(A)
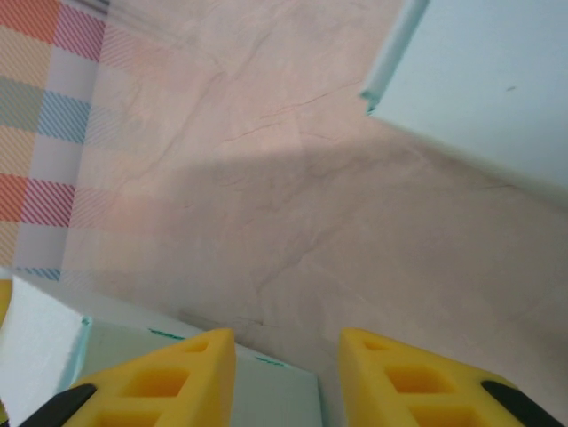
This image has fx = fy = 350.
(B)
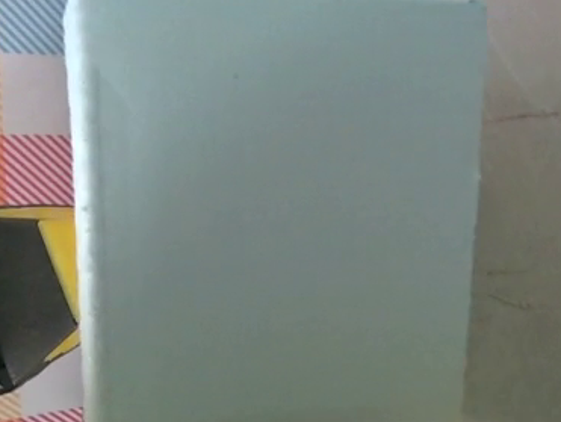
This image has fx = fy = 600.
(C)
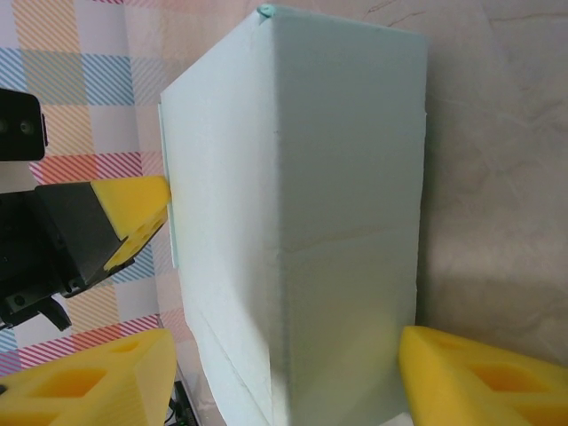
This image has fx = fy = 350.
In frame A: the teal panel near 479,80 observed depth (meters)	0.075
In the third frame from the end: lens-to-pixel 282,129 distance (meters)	0.195
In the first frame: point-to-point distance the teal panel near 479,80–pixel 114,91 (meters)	0.563
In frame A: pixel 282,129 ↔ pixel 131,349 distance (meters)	0.135
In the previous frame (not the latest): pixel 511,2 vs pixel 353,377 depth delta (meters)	0.054
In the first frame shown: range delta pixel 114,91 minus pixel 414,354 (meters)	0.455
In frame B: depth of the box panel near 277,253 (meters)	0.060
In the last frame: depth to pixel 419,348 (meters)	0.079
